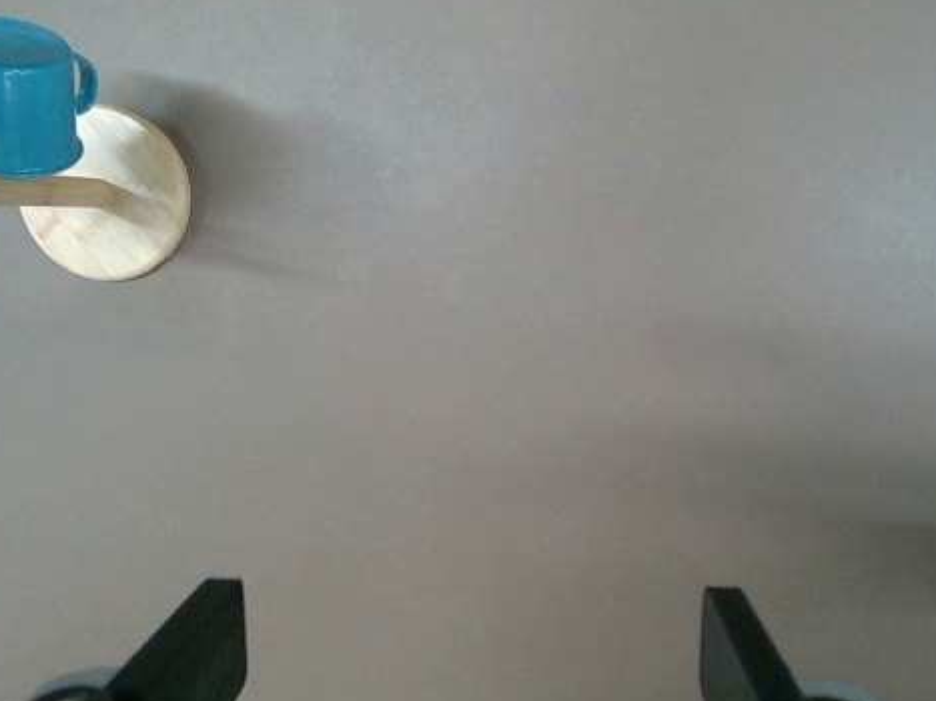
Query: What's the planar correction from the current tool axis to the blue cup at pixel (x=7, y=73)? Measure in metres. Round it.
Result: The gripper should go 0.28 m left and 0.18 m up.
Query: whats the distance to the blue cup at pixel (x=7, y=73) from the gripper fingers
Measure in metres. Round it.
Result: Close to 0.43 m.
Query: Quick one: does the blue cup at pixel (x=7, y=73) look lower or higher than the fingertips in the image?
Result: In the image, the blue cup at pixel (x=7, y=73) appears higher than the fingertips.
